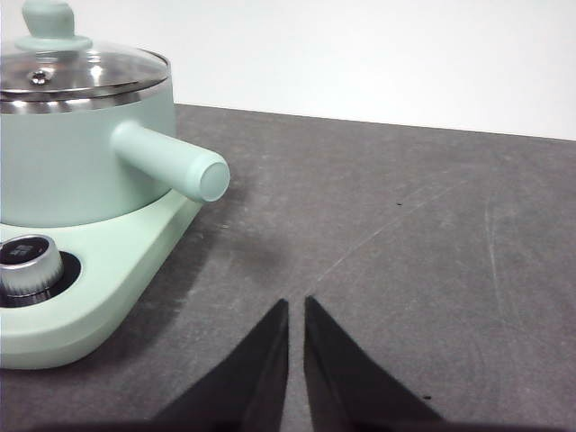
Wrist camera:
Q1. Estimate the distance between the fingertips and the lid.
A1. 24.5 centimetres away.

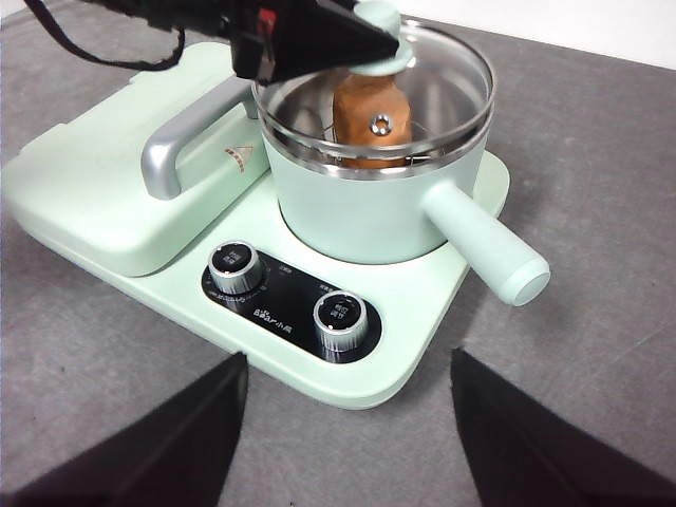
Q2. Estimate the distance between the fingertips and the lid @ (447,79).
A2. 27.8 centimetres away.

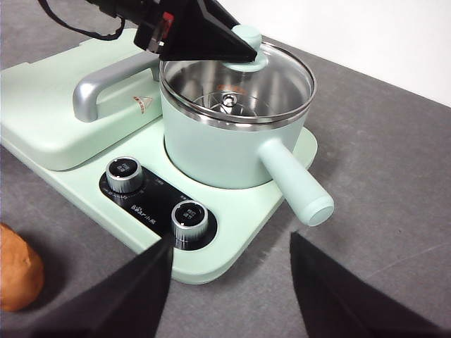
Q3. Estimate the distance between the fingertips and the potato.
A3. 23.4 centimetres away.

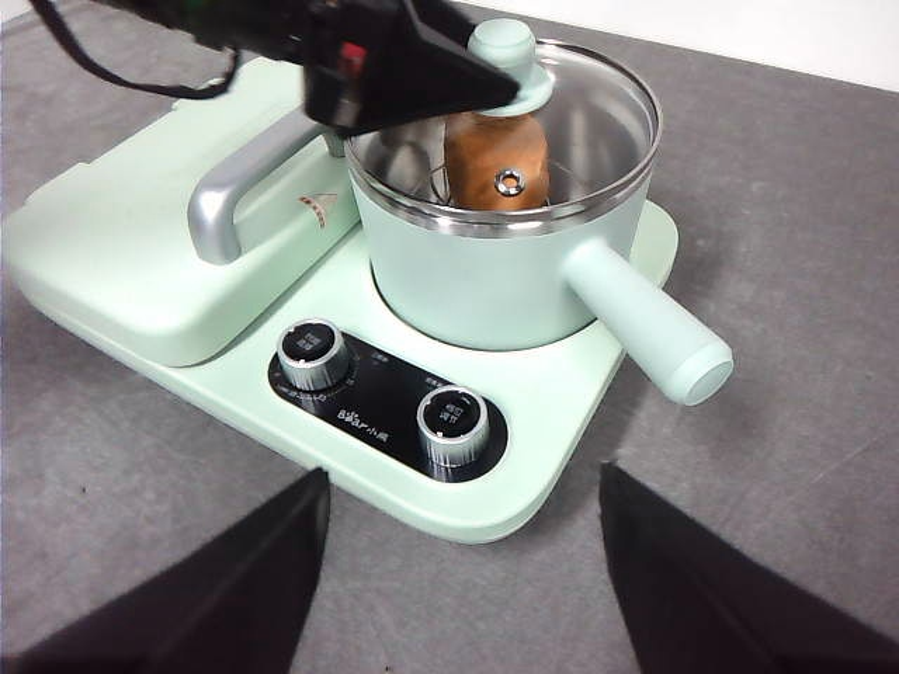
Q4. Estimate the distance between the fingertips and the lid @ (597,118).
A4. 27.7 centimetres away.

